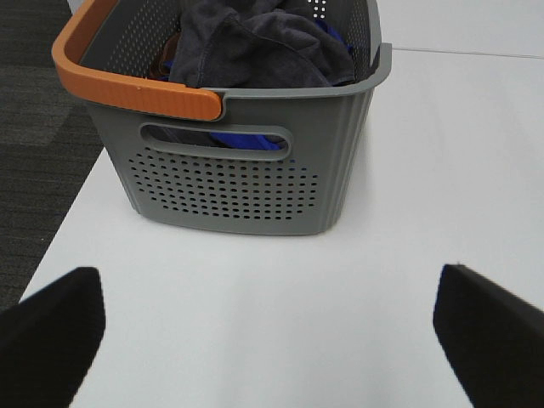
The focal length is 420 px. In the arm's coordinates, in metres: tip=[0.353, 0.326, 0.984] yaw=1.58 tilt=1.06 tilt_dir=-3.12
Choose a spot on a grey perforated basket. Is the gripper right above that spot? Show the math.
Grey perforated basket: pixel (247, 188)
Going straight down, the gripper lands: below the picture
Error right in the picture ≈ -0.019 m
Error up in the picture ≈ 0.184 m
Picture right, in the arm's axes = (cos(yaw), sin(yaw)) = (cos(1.58), sin(1.58)) = (-0.009, 1.000)
Picture up, in the arm's axes = (-sin(yaw), cos(yaw)) = (-1.000, -0.009)
Move = error right × picture right + error up × picture up = -0.019 × (-0.009, 1.000) + 0.184 × (-1.000, -0.009) = (-0.184, -0.021) m
Target = tip + move = (0.353, 0.326) + (-0.184, -0.021) = (0.169, 0.305) m
Distance to move = √((-0.184)² + (-0.021)²) = 0.185 m
Lined up (within 0.02 m)? 0.185 ≥ 0.02, so no
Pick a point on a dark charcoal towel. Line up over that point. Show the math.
Dark charcoal towel: pixel (256, 47)
Going straight down, the gripper lands: below the picture
Error right in the picture ≈ -0.015 m
Error up in the picture ≈ 0.346 m
Picture right, in the arm's axes = (cos(yaw), sin(yaw)) = (cos(1.58), sin(1.58)) = (-0.009, 1.000)
Picture up, in the arm's axes = (-sin(yaw), cos(yaw)) = (-1.000, -0.009)
Move = error right × picture right + error up × picture up = -0.015 × (-0.009, 1.000) + 0.346 × (-1.000, -0.009) = (-0.346, -0.018) m
Target = tip + move = (0.353, 0.326) + (-0.346, -0.018) = (0.007, 0.308) m
Distance to move = √((-0.346)² + (-0.018)²) = 0.346 m
Lined up before the move (within 0.02 m)? 0.346 ≥ 0.02, so no
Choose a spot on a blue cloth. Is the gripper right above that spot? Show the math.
Blue cloth: pixel (247, 140)
Going straight down, the gripper lands: below the picture
Error right in the picture ≈ -0.023 m
Error up in the picture ≈ 0.272 m
Picture right, in the arm's axes = (cos(yaw), sin(yaw)) = (cos(1.58), sin(1.58)) = (-0.009, 1.000)
Picture up, in the arm's axes = (-sin(yaw), cos(yaw)) = (-1.000, -0.009)
Move = error right × picture right + error up × picture up = -0.023 × (-0.009, 1.000) + 0.272 × (-1.000, -0.009) = (-0.272, -0.025) m
Target = tip + move = (0.353, 0.326) + (-0.272, -0.025) = (0.081, 0.301) m
Distance to move = √((-0.272)² + (-0.025)²) = 0.273 m
Lined up (within 0.02 m)? 0.273 ≥ 0.02, so no
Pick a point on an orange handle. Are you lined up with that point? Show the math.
Orange handle: pixel (128, 81)
Going straight down, the gripper lands: below the picture
Error right in the picture ≈ -0.099 m
Error up in the picture ≈ 0.192 m
Picture right, in the arm's axes = (cos(yaw), sin(yaw)) = (cos(1.58), sin(1.58)) = (-0.009, 1.000)
Picture up, in the arm's axes = (-sin(yaw), cos(yaw)) = (-1.000, -0.009)
Move = error right × picture right + error up × picture up = -0.099 × (-0.009, 1.000) + 0.192 × (-1.000, -0.009) = (-0.191, -0.101) m
Target = tip + move = (0.353, 0.326) + (-0.191, -0.101) = (0.162, 0.225) m
Distance to move = √((-0.191)² + (-0.101)²) = 0.216 m
Lined up (within 0.02 m)? 0.216 ≥ 0.02, so no
